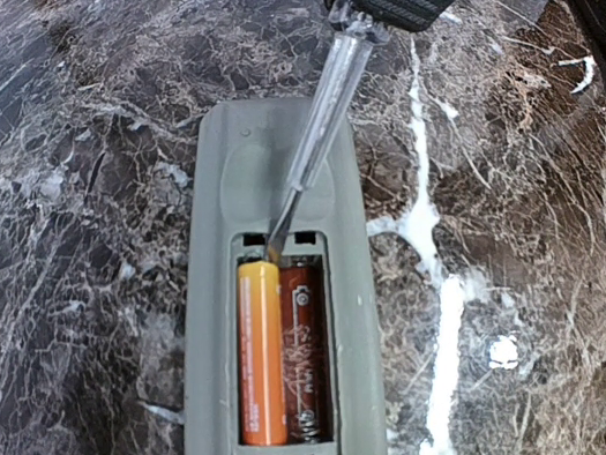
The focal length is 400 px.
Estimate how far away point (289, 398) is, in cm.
9.0
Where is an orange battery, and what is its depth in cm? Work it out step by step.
Location: (260, 319)
Endpoints: (259, 262), (264, 445)
Size in pixels = sqrt((264 - 259)^2 + (445 - 262)^2) = 183 px
Actual size ≈ 4.2 cm
Depth = focal length * actual size / size in pixels = 400 * 4.2 / 183 = 9.2 cm
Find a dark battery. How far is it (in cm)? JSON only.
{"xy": [301, 281], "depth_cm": 10.0}
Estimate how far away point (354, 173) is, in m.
0.109
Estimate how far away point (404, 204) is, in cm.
12.5
